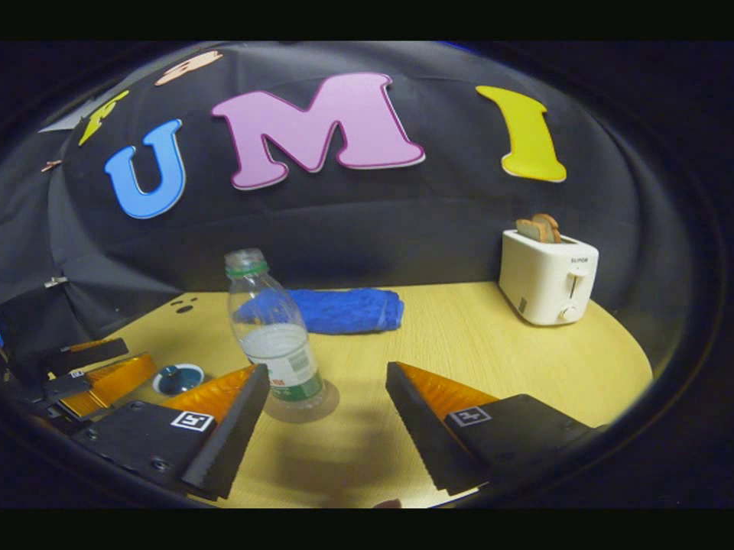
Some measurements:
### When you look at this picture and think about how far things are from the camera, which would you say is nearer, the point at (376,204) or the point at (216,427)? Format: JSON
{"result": "point at (216,427)"}

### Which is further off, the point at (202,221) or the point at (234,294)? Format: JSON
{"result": "point at (202,221)"}

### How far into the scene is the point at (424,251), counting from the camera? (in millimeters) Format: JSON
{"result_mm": 511}

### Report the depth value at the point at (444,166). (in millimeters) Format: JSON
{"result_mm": 412}

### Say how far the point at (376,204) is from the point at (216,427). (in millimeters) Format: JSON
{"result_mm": 471}

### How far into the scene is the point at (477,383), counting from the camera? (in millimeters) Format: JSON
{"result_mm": 229}

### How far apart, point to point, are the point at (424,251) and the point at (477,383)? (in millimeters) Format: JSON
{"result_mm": 349}

